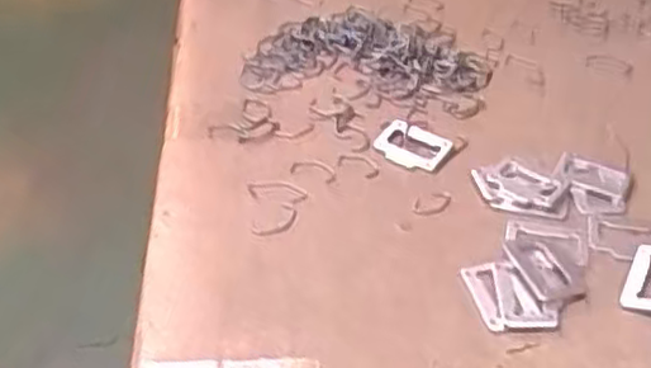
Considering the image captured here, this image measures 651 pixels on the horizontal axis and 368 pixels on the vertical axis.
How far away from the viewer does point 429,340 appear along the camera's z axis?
1.585 ft

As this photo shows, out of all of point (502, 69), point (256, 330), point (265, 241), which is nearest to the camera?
point (256, 330)

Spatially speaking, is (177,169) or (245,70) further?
(245,70)

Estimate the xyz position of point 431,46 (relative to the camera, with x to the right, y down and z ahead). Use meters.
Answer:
(0.087, -0.113, 0.703)

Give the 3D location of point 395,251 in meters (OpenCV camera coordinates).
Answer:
(0.044, 0.042, 0.538)

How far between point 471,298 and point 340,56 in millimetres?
278

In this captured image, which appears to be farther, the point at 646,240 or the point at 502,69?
the point at 502,69

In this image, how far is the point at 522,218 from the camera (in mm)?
552

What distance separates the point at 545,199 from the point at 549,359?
128 mm

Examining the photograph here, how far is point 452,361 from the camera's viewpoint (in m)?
0.471

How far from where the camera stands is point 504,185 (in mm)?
572

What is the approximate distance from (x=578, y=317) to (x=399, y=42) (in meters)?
0.305

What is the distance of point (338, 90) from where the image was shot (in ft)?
2.208

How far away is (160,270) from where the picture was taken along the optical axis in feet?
1.745

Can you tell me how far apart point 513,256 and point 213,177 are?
0.689 feet

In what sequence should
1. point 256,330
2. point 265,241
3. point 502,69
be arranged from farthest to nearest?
point 502,69 > point 265,241 > point 256,330

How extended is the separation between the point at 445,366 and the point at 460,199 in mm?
138

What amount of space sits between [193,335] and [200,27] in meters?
0.346

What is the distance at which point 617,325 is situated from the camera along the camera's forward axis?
48.9cm

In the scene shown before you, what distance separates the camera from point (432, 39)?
2.338 ft

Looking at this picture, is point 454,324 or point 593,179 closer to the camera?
point 454,324

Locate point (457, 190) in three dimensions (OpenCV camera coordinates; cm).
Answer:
(8.9, 0.5, 57.8)

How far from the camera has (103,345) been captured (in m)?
1.958
